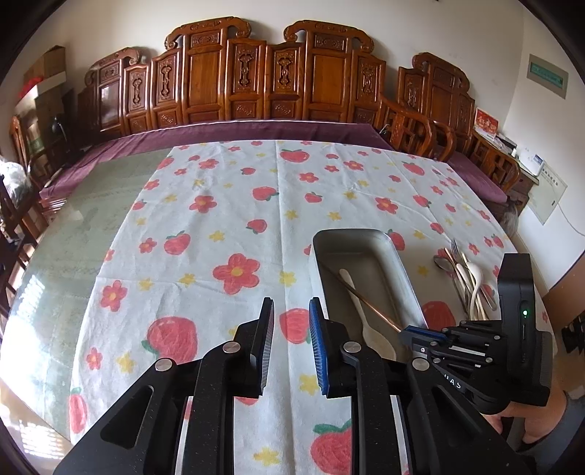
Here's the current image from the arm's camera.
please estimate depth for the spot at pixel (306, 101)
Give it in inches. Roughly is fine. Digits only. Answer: 42
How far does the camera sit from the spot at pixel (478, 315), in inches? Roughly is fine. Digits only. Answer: 11
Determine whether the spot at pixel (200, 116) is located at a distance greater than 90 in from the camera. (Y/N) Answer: N
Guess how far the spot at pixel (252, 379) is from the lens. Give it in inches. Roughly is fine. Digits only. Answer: 3
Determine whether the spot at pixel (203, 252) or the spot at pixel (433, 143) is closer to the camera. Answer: spot at pixel (203, 252)
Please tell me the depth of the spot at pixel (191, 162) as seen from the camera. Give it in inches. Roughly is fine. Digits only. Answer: 21
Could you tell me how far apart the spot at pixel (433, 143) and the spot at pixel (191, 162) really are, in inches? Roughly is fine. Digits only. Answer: 35
